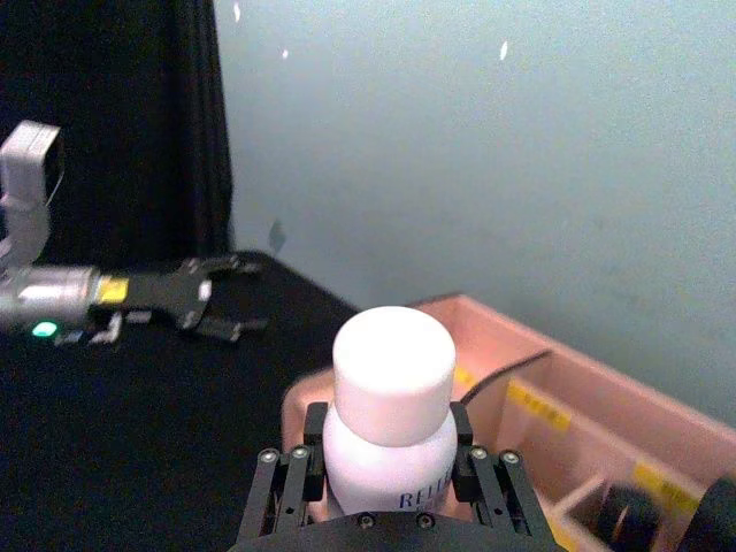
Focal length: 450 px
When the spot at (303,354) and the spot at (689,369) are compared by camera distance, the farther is the spot at (303,354).
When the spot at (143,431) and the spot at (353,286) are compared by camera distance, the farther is the spot at (353,286).
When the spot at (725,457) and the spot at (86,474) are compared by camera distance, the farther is the spot at (86,474).
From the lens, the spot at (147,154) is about 91 cm away.
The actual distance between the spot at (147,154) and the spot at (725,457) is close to 99 cm.
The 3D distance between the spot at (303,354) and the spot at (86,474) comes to 27 cm.
